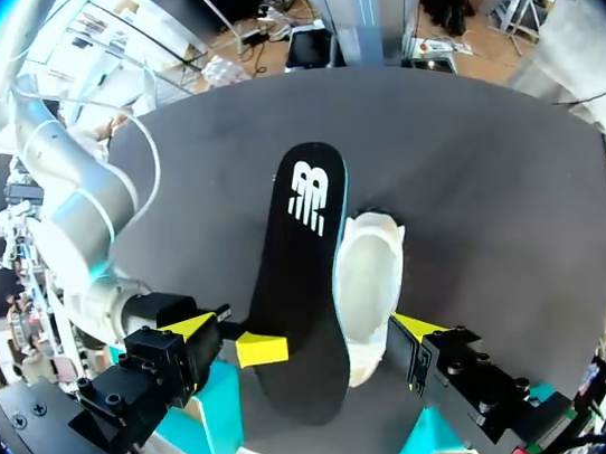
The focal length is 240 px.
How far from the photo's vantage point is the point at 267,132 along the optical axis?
0.43 metres

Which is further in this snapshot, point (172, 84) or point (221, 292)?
point (172, 84)

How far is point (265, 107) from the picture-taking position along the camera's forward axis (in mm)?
438

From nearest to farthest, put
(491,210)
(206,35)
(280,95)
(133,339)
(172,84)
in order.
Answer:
(133,339) < (491,210) < (280,95) < (172,84) < (206,35)

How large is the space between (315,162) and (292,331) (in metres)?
0.14

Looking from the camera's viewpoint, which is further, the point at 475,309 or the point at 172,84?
the point at 172,84

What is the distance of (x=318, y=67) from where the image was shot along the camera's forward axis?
83.3 centimetres

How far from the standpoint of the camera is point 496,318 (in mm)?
297

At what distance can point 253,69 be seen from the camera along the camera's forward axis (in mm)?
1338

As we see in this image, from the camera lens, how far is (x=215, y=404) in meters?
0.35

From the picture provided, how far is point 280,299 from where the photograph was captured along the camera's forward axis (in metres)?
0.18

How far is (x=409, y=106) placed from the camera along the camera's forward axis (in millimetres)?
355

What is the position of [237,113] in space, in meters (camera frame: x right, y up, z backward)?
(-0.142, 0.246, -0.458)

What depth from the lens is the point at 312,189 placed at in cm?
18.4

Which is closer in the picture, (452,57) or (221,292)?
(221,292)

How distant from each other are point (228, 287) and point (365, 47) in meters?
0.81

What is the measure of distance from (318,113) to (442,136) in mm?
230

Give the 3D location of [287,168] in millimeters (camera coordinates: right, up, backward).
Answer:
(-13, 49, -193)

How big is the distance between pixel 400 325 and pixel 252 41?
6.458 feet

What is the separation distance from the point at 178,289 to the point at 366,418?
0.52 meters

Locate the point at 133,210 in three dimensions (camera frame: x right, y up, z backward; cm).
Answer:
(-24.7, 2.4, -28.1)

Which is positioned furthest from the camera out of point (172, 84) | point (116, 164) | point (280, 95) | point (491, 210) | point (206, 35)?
point (206, 35)

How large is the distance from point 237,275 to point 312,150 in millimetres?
330
